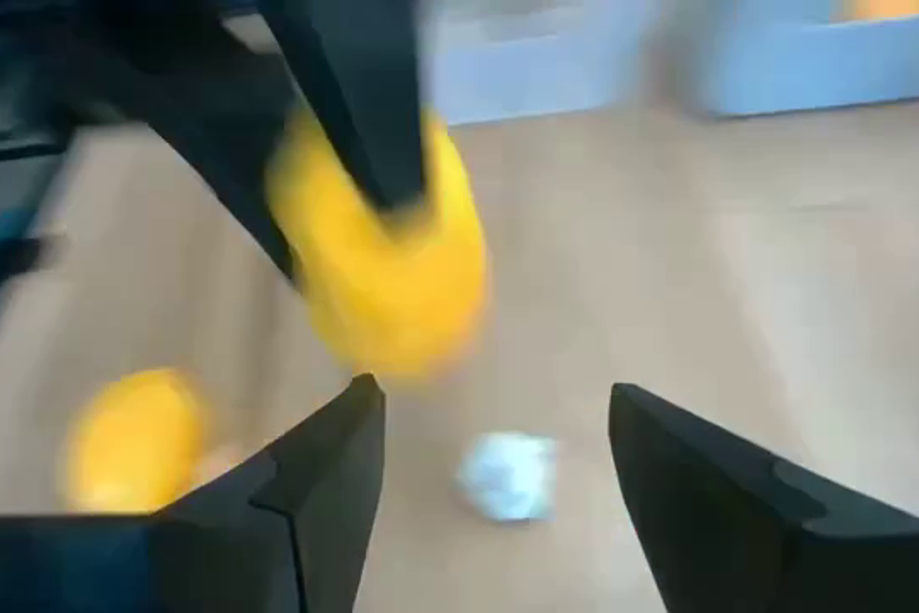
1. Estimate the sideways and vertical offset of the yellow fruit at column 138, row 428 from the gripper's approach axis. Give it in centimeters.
Left by 14.0 centimeters; down by 6.9 centimeters
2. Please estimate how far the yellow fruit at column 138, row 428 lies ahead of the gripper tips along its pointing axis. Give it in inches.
Approx. 3.9 inches
